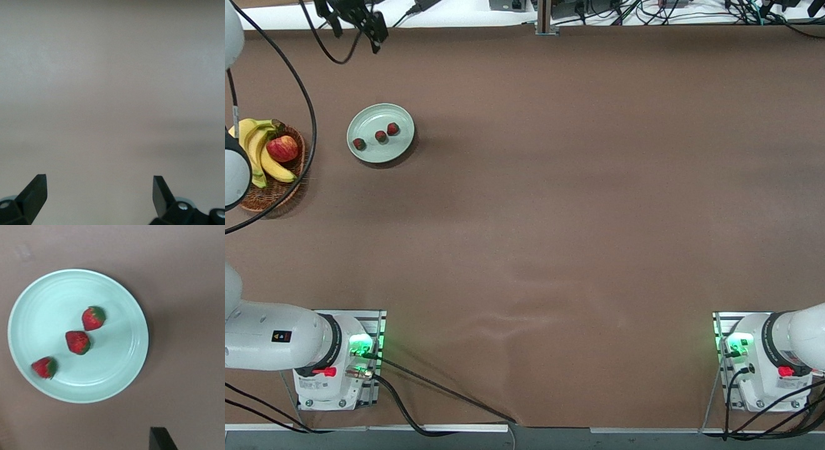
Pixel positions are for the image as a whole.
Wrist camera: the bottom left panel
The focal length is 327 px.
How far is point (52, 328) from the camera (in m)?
0.48
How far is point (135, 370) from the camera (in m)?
0.46
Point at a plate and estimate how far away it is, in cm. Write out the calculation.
Pixel: (43, 320)
Endpoints: (8, 336), (147, 336)
Apparent span = 147 - 8 = 139 px
Actual span ≈ 19.7 cm
Distance = focal length · actual span / apparent span = 327 · 19.7 / 139 = 46.3 cm
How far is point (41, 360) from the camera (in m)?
0.48
